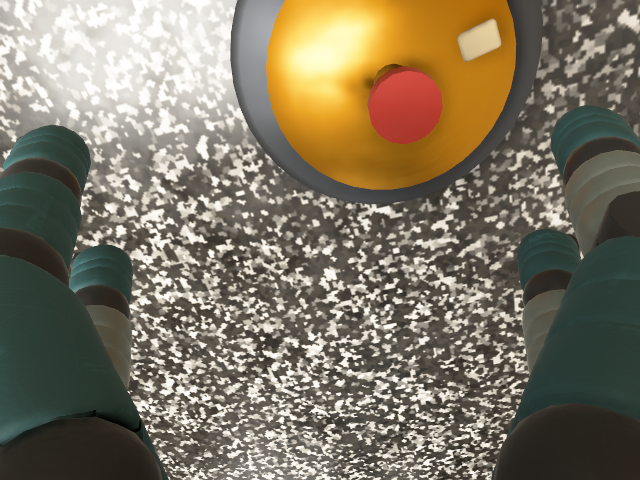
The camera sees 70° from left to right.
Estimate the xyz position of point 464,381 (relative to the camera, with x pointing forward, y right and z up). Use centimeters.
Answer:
(37.8, 11.9, -11.6)

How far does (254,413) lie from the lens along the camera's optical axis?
402 mm

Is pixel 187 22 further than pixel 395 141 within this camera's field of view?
Yes

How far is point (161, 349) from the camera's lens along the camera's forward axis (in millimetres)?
362

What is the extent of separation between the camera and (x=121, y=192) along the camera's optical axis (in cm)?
29.1

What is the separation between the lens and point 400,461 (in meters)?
0.437

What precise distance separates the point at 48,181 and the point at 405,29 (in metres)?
0.150

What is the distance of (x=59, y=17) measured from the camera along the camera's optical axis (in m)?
0.238

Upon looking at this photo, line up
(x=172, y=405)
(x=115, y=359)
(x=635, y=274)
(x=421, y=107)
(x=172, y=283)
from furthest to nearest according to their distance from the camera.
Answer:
(x=172, y=405) → (x=172, y=283) → (x=421, y=107) → (x=115, y=359) → (x=635, y=274)

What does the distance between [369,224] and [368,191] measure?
4.8 centimetres

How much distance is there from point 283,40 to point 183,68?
82mm

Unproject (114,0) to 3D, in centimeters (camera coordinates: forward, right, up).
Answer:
(23.4, -10.5, 12.2)

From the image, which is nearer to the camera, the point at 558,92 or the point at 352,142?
the point at 352,142

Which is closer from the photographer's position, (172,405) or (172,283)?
(172,283)

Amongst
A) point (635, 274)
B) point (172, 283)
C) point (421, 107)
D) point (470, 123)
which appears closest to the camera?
point (635, 274)

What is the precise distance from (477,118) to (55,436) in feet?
0.671

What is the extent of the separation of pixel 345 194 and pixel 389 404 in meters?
0.220

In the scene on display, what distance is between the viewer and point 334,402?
393 millimetres

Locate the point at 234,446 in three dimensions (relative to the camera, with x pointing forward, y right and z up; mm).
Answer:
(427, -79, -192)

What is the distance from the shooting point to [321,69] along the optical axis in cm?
19.6

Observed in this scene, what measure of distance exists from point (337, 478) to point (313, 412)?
0.102 meters

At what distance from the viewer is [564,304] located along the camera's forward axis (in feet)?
0.210

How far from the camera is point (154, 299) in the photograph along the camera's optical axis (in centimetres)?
33.6
